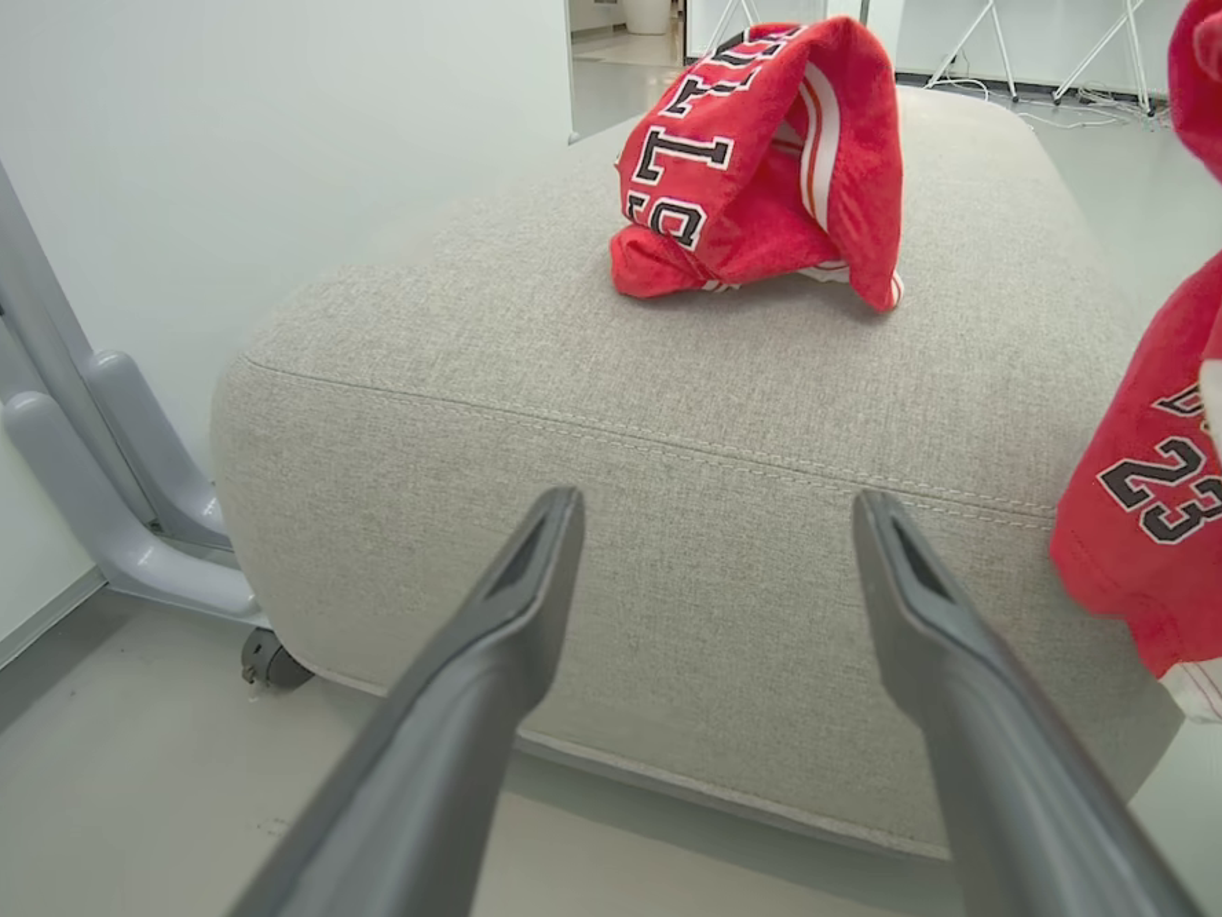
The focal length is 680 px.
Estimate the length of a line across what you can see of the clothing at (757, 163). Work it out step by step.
Actual size ~ 13.5 cm
Edges: (617, 163), (900, 163)
Size in pixels = 900 - 617 = 283 px
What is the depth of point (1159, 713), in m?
0.278
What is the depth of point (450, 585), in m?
0.329
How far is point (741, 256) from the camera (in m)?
0.316
